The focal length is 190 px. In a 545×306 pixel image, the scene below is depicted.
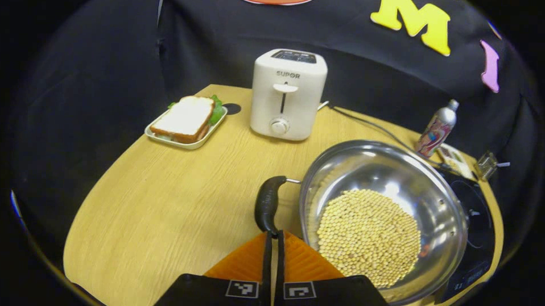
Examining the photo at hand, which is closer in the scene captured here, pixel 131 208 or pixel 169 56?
pixel 131 208

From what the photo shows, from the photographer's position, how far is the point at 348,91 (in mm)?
544

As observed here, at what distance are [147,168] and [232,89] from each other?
0.349 m

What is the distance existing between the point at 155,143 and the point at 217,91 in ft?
0.866

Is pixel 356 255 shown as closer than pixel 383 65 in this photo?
Yes

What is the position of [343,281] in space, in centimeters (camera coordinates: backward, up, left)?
(-6.1, -7.1, -3.4)

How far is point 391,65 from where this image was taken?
1.441ft

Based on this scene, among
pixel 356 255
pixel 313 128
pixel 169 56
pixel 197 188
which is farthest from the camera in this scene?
pixel 169 56

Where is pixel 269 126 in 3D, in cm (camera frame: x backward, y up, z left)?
(-30.6, 5.2, 0.5)

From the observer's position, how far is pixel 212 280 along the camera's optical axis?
65 mm

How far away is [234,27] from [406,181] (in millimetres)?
640

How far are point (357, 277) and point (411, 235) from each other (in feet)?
0.735

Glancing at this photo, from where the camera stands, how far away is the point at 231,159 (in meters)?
0.284

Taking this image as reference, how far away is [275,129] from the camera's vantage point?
0.301m

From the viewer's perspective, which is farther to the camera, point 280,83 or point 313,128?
point 313,128

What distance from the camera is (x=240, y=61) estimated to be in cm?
51.9

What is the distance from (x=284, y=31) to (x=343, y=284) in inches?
24.43

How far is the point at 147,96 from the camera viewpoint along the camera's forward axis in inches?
19.70

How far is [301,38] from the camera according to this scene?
1.473 feet

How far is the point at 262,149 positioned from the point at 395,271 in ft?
0.994

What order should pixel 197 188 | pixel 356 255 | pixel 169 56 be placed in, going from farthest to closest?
pixel 169 56 → pixel 197 188 → pixel 356 255

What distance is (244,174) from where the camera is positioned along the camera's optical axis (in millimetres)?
264

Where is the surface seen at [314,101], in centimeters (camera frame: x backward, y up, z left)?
(-27.5, 9.3, -6.7)
